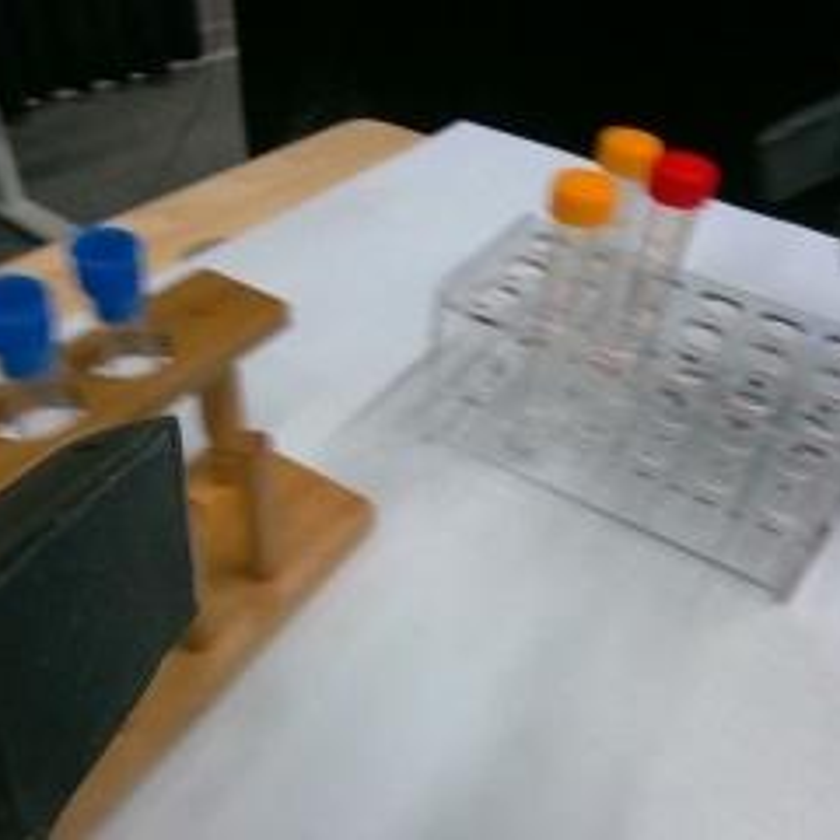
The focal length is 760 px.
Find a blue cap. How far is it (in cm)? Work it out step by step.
Position in the image: (12, 295)
Endpoints: (3, 275), (20, 375)
Apparent span = √((20 - 3)² + (375 - 275)²) = 101 px
Physical span ≈ 2.1 cm
Depth = focal length · physical span / apparent span = 760 · 2.1 / 101 = 15.8 cm
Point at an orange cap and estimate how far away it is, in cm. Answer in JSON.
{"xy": [582, 197], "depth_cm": 23.2}
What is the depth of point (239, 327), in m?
0.221
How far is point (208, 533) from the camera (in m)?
0.250
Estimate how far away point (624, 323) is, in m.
0.273
